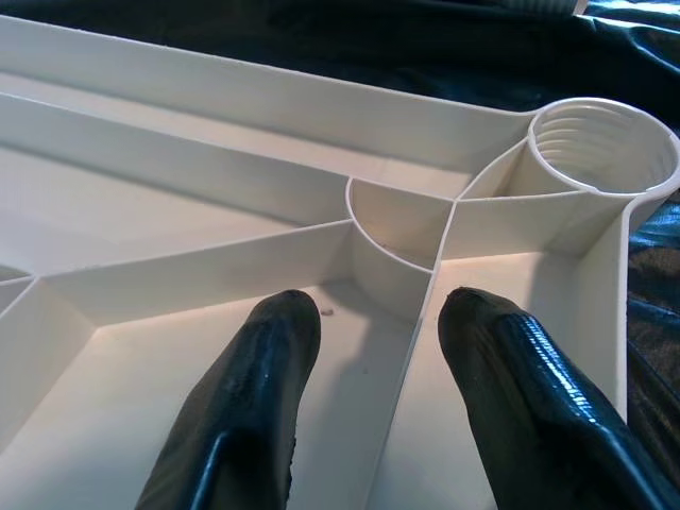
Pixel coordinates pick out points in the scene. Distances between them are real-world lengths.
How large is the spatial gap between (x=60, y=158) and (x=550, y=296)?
0.223 meters

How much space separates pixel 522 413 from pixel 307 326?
4.4 cm

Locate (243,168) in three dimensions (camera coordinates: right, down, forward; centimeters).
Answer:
(-3.9, -3.3, 16.7)

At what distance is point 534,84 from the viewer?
24.3 cm

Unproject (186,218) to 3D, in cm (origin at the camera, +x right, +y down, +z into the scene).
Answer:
(-6.6, -1.5, 18.0)

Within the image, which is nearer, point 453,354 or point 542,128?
point 453,354

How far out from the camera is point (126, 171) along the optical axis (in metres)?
0.196

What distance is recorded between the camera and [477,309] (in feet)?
0.271

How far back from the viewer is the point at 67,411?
0.137 metres

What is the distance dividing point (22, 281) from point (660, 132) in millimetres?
210

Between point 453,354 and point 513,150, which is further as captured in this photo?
point 513,150

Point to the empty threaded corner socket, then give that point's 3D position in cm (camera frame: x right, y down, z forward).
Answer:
(600, 149), at (9.7, -4.0, 16.4)

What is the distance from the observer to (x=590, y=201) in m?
0.136

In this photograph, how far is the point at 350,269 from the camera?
14.9cm

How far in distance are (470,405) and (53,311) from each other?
0.128m

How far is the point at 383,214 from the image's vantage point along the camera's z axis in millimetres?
151

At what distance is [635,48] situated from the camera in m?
0.227
